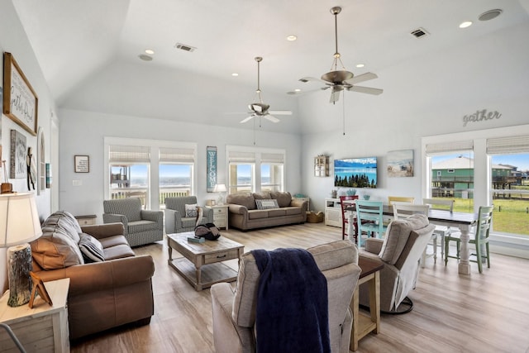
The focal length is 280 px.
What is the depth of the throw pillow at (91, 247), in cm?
278.7
